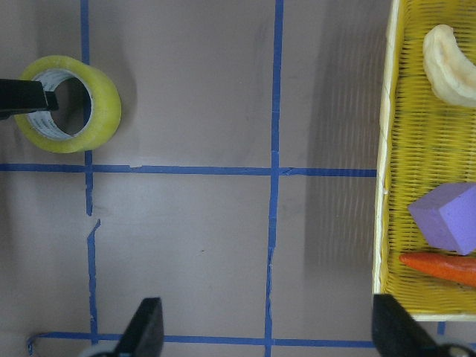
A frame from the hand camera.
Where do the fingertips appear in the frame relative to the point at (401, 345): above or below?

Above.

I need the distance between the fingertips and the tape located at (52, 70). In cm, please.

Roughly 38 centimetres.

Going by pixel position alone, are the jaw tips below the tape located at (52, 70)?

Yes.

